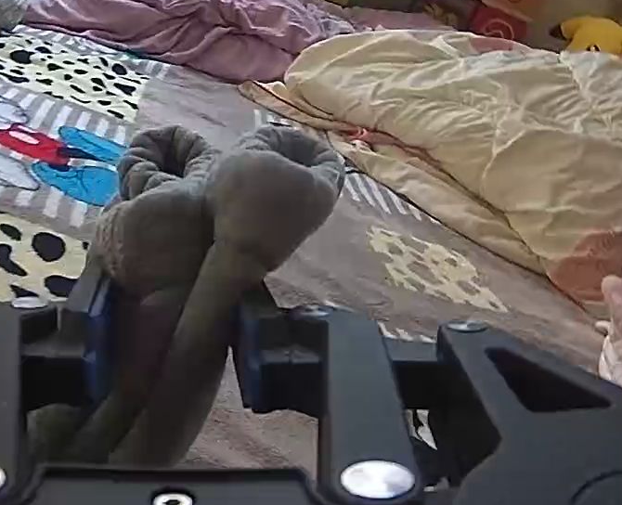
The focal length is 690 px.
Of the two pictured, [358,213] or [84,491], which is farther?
[358,213]

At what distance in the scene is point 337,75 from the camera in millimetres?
1091

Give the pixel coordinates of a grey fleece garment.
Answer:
[217,206]

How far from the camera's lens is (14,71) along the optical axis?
32.01 inches

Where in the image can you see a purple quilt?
[171, 2]

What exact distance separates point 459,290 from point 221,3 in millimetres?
768

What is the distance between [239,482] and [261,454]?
0.335m

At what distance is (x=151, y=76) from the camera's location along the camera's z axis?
40.99 inches

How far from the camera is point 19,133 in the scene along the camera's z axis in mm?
645

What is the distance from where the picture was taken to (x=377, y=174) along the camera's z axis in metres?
0.969

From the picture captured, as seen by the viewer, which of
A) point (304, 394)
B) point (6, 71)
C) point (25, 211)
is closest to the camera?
point (304, 394)

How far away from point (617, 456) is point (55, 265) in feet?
1.495

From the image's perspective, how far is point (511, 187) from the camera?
0.880 m

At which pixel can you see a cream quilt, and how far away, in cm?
[524, 132], 89.3 cm

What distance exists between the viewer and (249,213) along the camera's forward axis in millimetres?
132

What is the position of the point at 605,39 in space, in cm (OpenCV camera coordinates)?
(75.0, -48.1, 155.1)

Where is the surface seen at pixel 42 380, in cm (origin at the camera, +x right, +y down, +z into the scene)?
(-3.8, 2.0, 9.6)

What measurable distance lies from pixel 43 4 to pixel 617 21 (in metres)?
1.561

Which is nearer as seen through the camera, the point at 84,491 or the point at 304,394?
the point at 84,491

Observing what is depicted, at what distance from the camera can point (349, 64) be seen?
1096 mm
